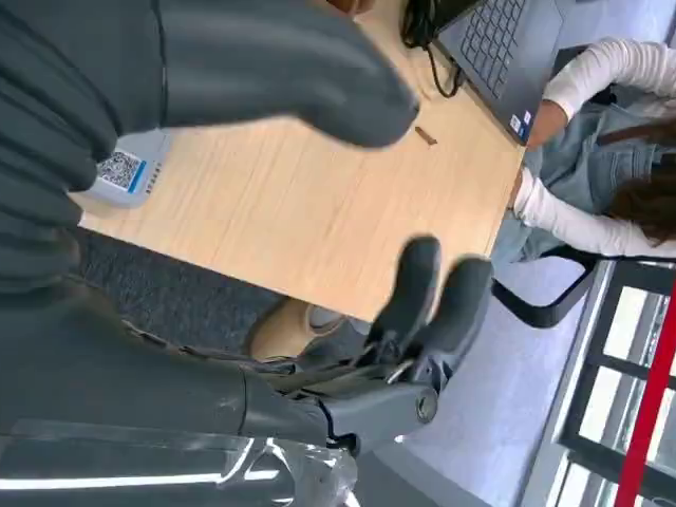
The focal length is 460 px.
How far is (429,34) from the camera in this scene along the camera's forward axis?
0.456m

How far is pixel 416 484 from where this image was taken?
3.937ft

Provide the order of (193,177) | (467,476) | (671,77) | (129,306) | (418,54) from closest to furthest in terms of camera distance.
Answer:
(193,177), (418,54), (671,77), (129,306), (467,476)

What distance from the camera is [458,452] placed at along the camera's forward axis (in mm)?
2390

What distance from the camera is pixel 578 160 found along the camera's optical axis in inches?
35.57

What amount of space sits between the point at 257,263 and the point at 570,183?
76.8cm

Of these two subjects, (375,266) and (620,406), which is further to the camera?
(620,406)

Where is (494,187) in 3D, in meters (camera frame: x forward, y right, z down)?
(0.632, 0.224, -0.094)

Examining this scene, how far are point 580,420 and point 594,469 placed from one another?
1.112ft

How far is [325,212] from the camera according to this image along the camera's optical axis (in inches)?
17.30

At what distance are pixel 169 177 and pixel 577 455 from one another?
3762 millimetres

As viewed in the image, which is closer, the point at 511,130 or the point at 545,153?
the point at 511,130

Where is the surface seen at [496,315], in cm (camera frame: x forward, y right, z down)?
(238.6, 85.8, 33.3)

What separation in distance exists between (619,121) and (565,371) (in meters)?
2.870

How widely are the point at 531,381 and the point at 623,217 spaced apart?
2298 mm

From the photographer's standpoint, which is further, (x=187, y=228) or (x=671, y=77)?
(x=671, y=77)

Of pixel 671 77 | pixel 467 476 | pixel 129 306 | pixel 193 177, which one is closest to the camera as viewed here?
pixel 193 177

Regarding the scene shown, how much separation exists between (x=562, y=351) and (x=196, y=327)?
279.5 centimetres

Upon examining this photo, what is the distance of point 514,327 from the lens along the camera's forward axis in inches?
101.18

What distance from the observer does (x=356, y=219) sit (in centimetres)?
46.7

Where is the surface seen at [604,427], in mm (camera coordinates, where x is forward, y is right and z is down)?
(3215, 1998, 1305)

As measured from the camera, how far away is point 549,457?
10.219 ft

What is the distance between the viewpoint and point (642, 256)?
0.874m
